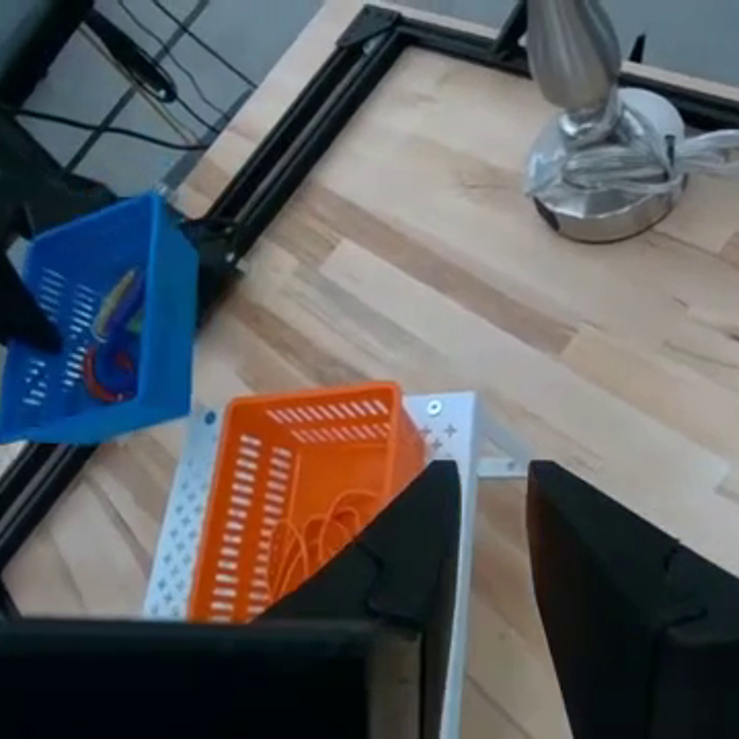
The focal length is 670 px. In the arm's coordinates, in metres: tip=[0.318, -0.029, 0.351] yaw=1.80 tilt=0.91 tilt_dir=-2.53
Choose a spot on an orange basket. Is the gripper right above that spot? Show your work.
Orange basket: at (321, 448)
Where the gripper would land: (705, 642)
Gap right in the picture: about -0.191 m
Gap up in the picture: about 0.107 m
Picture right, in the arm's axes = (cos(yaw), sin(yaw)) = (cos(1.80), sin(1.80)) = (-0.227, 0.974)
Picture up, in the arm's axes = (-sin(yaw), cos(yaw)) = (-0.974, -0.227)
Move = gap right * picture right + gap up * picture up = -0.191 * (-0.227, 0.974) + 0.107 * (-0.974, -0.227) = (-0.061, -0.210) m
Target = tip + move = (0.318, -0.029) + (-0.061, -0.210) = (0.257, -0.239) m
Length of the move = sqrt((-0.061)^2 + (-0.210)^2) = 0.219 m
Lined up (within 0.02 m)? 0.219 >= 0.02, so no
